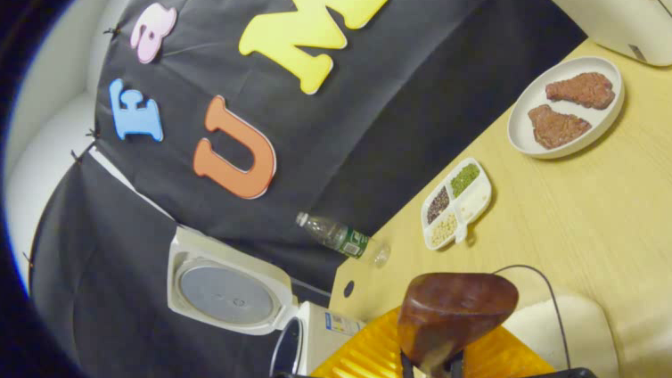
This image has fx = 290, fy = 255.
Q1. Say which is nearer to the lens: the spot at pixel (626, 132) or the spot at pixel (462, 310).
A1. spot at pixel (462, 310)

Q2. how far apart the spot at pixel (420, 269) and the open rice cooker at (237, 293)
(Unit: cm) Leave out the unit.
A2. 34.6

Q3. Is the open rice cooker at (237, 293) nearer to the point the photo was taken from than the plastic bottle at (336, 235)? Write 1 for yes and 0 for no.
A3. 1

